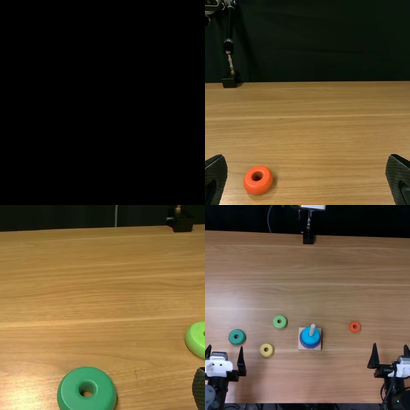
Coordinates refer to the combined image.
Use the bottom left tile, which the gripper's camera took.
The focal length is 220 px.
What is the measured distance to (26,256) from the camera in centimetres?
45.7

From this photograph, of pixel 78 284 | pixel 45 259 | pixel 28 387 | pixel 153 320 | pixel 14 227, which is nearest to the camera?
pixel 28 387

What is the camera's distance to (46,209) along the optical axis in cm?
58.1

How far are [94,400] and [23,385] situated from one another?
83 millimetres

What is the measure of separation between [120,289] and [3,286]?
20.2 centimetres

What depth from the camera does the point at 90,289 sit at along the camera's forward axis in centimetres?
37.3

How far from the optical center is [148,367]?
0.261 metres

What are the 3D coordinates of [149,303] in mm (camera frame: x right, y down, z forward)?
(72, -5, 349)

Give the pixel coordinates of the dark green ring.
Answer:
(87,396)

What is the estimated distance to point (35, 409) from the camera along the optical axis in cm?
21.7

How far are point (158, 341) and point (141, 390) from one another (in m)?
0.076

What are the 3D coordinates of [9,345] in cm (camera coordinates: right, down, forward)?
(-11.9, 4.9, 27.6)

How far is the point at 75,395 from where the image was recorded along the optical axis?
0.210m

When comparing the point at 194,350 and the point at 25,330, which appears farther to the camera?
the point at 25,330

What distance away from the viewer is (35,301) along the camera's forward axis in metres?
0.344

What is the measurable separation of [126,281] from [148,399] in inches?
8.48

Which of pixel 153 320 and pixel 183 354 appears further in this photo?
pixel 153 320

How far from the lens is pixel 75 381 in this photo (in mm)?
221
